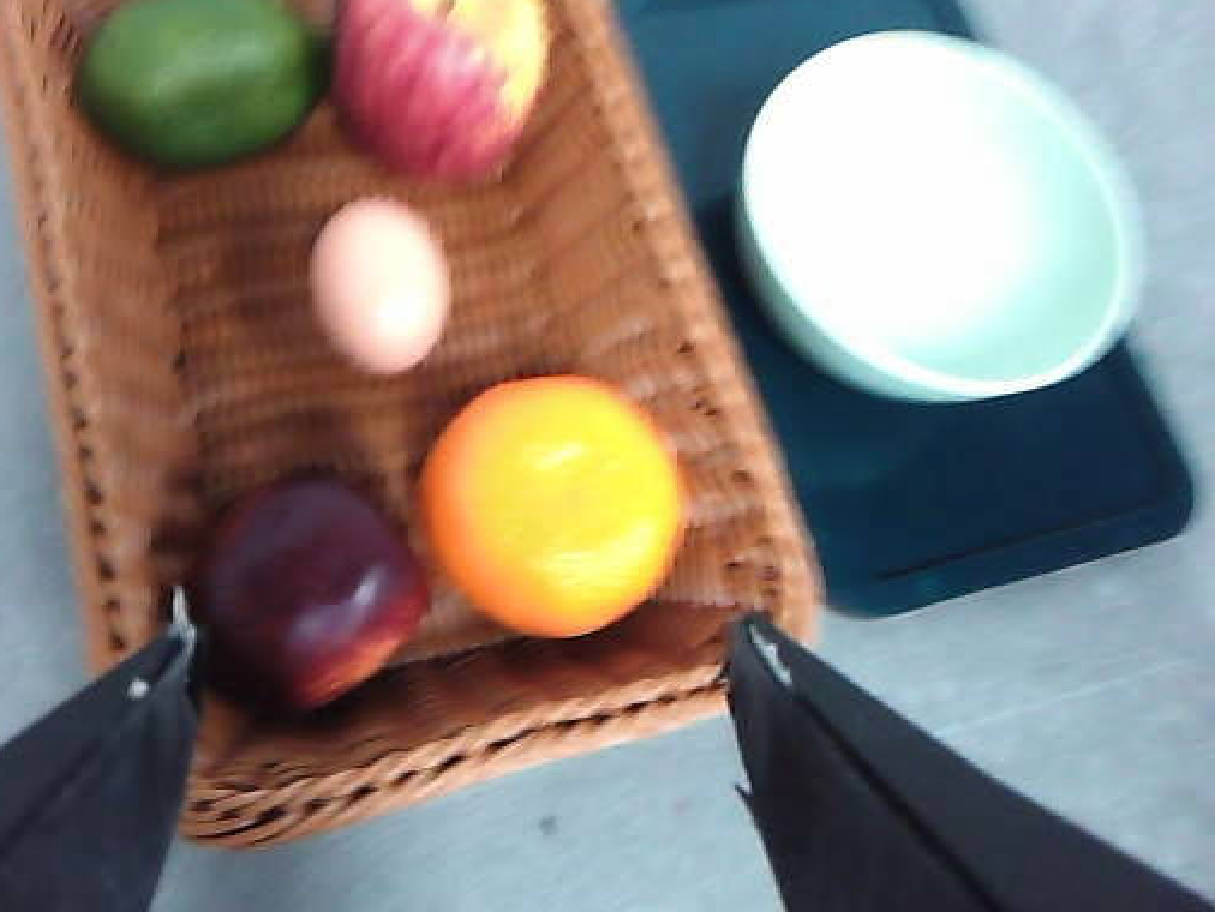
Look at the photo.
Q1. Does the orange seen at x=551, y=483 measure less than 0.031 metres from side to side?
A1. No.

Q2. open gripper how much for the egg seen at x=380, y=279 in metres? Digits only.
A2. 0.044

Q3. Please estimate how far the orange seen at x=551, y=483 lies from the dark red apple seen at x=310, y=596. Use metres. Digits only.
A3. 0.072

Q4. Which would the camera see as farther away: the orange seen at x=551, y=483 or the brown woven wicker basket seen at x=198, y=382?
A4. brown woven wicker basket

